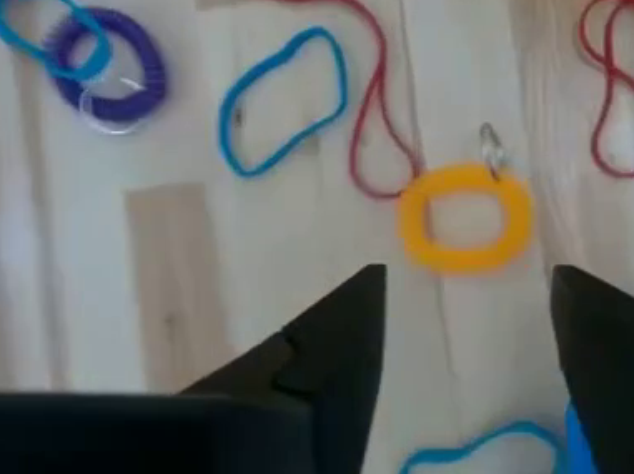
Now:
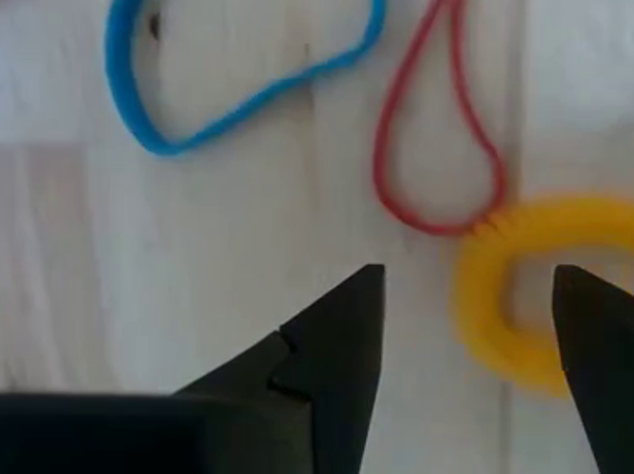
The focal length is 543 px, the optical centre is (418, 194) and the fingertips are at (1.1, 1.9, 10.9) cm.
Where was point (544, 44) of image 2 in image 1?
[424, 97]
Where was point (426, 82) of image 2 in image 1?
[371, 125]
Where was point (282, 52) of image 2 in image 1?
[300, 121]
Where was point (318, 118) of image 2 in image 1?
[322, 151]
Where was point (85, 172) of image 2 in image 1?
[206, 194]
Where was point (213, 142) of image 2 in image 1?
[271, 170]
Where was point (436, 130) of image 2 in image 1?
[379, 147]
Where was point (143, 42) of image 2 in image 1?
[233, 126]
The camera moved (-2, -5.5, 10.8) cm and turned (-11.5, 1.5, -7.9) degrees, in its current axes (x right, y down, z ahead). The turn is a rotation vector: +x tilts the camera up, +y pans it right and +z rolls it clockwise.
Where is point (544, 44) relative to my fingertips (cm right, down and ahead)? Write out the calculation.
In image 1: (424, 97)
Lens distortion: small
Corrected for the turn = (424, 97) rotated by (11.5, -1.5, 7.9) degrees = (432, -20)
Parallax in x = 432 - 544 = -112 px
Pixels from centre = 432 - 418 = 14 px
Depth = (focal length × move right - pixels from centre × move ahead) / parallax = (543 × (-2) - 14 × 10.8) / (-112) = (-1086 - 151.2) / (-112) = -1237.2 / (-112) = 11.0 cm
Right of the camera = (x - centre x) × depth / focal length = (544 - 418) × 11.0 / 543 = 2.6 cm
Down from the camera = (y - centre y) × depth / focal length = (44 - 194) × 11.0 / 543 = -3.0 cm
From the fingertips = (right, down, depth) - fingertips = (2.6, -3.0, 11.0) - (1.1, 1.9, 10.9) = (1.5, -4.9, 0.1) cm
Between the fingers? no
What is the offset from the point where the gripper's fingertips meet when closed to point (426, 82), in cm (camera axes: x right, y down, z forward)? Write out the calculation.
In image 1: (371, 125)
Lens distortion: small
Corrected for the turn = (371, 125) rotated by (11.5, -1.5, 7.9) degrees = (372, 3)
Parallax in y = 3 - 82 = -79 px
Pixels from centre = 3 - 194 = -191 px
Depth = (focal length × move down - pixels from centre × move ahead) / parallax = (543 × (-5.5) - (-191) × 10.8) / (-79) = (-2986.5 - (-2062.8)) / (-79) = -923.7 / (-79) = 11.7 cm
Right of the camera = (x - centre x) × depth / focal length = (426 - 418) × 11.7 / 543 = 0.2 cm
Down from the camera = (y - centre y) × depth / focal length = (82 - 194) × 11.7 / 543 = -2.4 cm
From the fingertips = (right, down, depth) - fingertips = (0.2, -2.4, 11.7) - (1.1, 1.9, 10.9) = (-0.9, -4.3, 0.8) cm
Between the fingers? no
